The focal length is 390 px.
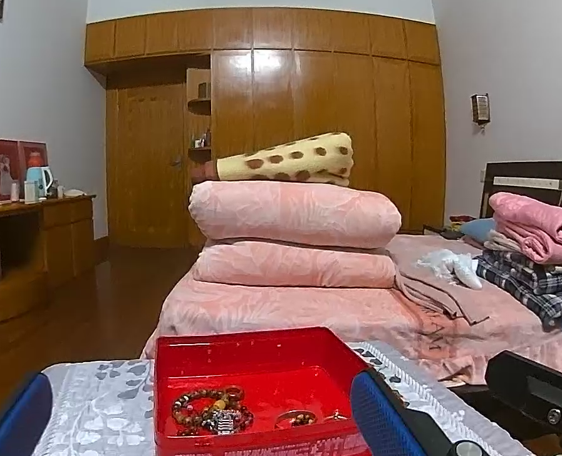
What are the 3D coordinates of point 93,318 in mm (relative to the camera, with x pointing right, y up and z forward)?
(-1003, -484, 1862)

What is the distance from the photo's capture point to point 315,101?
346.8cm

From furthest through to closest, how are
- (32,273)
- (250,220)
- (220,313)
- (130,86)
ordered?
(130,86), (32,273), (250,220), (220,313)

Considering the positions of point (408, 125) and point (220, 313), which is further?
point (408, 125)

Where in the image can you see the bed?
[327, 307]

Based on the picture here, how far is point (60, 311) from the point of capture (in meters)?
1.90

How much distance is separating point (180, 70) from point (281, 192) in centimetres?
324.8

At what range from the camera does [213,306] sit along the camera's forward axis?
977 millimetres

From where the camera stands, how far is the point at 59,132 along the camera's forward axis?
2.91 meters

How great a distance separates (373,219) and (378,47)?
9.759 ft

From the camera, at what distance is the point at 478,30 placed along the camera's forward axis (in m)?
2.68

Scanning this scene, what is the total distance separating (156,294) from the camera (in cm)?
236.4

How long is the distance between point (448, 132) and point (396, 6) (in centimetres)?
140.5

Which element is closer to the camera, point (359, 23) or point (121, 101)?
point (359, 23)

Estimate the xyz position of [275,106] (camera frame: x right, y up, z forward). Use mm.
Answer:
(-15, 1129, 3458)

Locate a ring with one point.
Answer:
(295, 420)

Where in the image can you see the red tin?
(263, 454)

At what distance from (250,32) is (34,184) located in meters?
2.44

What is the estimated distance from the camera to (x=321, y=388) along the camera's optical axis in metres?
0.50

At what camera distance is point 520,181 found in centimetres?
227.5
